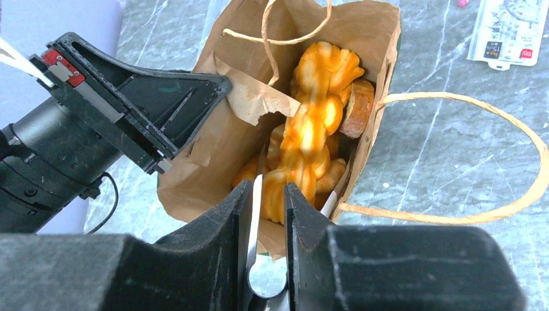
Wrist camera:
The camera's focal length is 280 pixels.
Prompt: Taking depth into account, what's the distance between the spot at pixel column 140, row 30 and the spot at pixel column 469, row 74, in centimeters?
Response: Estimated: 70.8 centimeters.

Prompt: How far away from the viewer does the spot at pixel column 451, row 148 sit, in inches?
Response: The spot at pixel column 451, row 148 sits about 15.7 inches away.

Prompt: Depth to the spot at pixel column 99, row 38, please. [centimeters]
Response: That's 69.1 centimeters.

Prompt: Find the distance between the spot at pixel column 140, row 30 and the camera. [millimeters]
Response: About 687 millimeters.

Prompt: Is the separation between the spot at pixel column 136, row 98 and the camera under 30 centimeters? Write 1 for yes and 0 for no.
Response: 1

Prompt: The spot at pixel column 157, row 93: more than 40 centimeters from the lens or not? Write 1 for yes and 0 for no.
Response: 0

